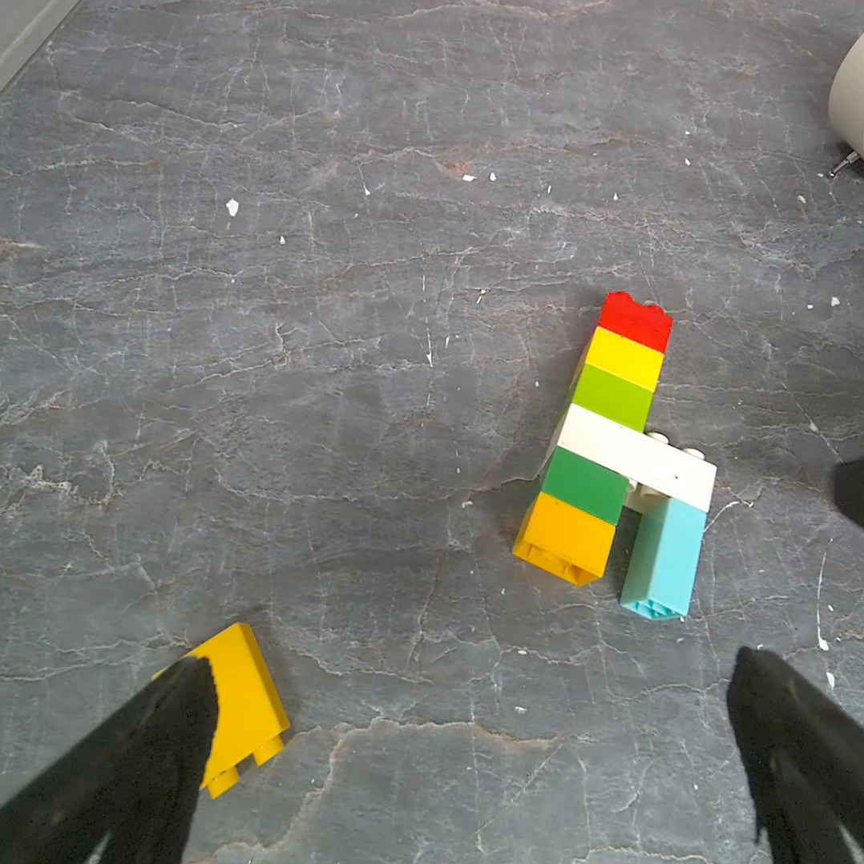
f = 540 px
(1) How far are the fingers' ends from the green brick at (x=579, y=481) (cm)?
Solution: around 12.4 centimetres
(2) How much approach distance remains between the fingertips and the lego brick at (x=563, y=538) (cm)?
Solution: around 9.5 centimetres
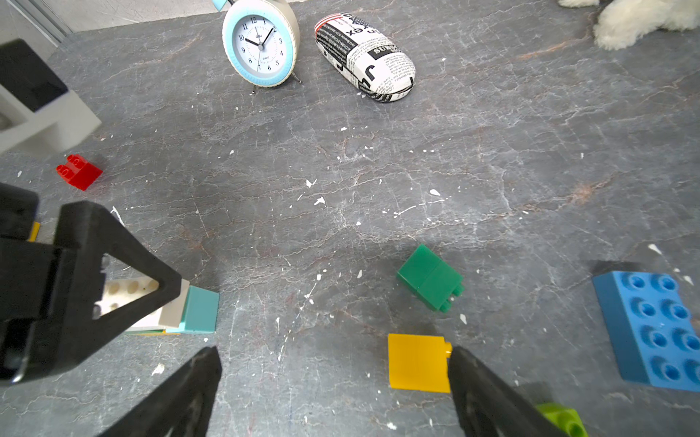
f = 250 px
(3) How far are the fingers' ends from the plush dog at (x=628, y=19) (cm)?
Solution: around 40.6 centimetres
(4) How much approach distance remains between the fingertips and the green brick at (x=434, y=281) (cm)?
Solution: around 8.6 centimetres
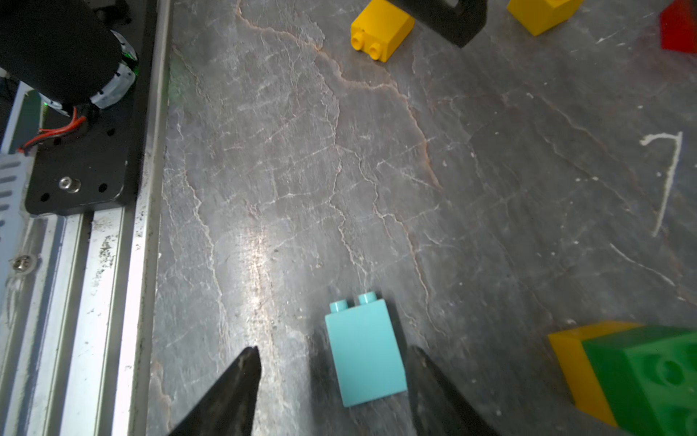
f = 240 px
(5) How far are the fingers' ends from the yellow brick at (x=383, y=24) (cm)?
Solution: around 19.6 centimetres
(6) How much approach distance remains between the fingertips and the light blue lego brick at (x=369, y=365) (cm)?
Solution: around 1.2 centimetres
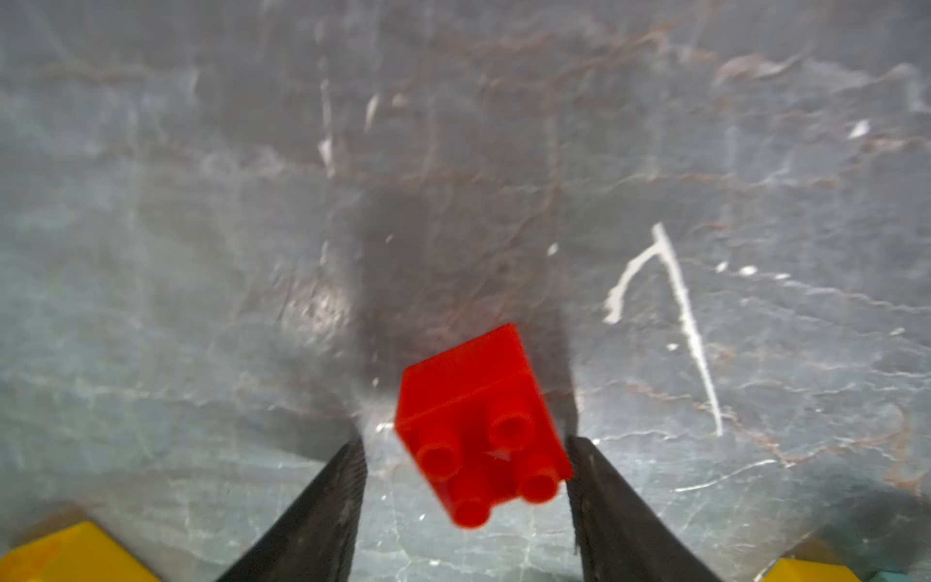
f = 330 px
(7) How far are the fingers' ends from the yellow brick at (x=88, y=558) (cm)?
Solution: around 11.4 centimetres
